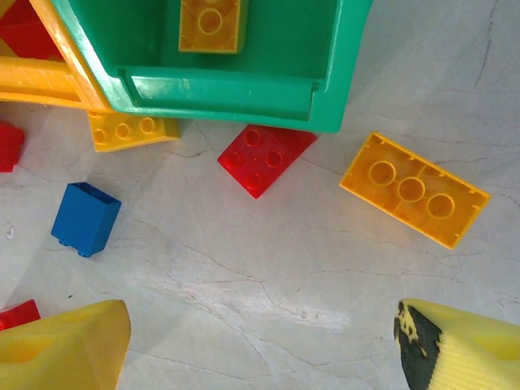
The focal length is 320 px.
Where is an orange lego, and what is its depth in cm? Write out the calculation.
Pixel: (387, 175)
Opposite edges: (356, 157), (472, 223)
Apparent size = √((472 - 356)² + (223 - 157)²) = 133 px
Physical size ≈ 6.3 cm
Distance from the camera = focal length × physical size / apparent size = 320 × 6.3 / 133 = 15.2 cm
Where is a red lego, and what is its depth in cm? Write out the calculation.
Pixel: (262, 150)
Opposite edges: (245, 128), (286, 168)
Apparent size = √((286 - 245)² + (168 - 128)²) = 57 px
Physical size ≈ 3.0 cm
Distance from the camera = focal length × physical size / apparent size = 320 × 3.0 / 57 = 16.8 cm
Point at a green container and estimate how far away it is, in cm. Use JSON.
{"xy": [288, 80], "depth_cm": 14.1}
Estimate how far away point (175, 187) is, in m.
0.205
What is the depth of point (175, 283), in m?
0.212
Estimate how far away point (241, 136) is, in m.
0.172
